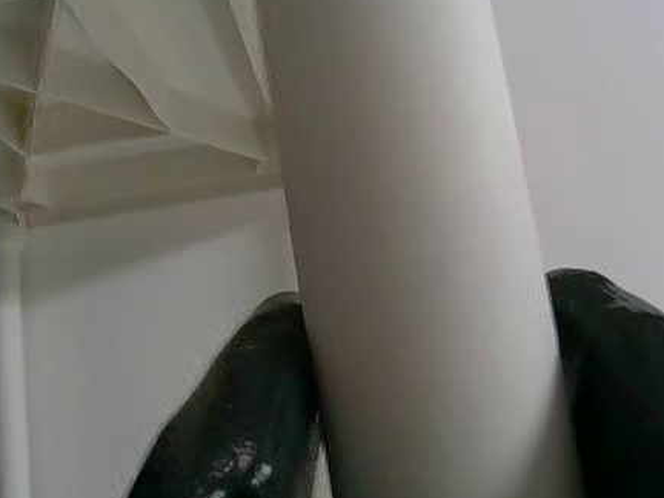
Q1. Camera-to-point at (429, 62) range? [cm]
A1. 7.2 centimetres

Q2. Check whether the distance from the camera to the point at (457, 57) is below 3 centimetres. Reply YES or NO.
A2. NO

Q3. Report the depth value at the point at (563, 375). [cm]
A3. 7.2 centimetres

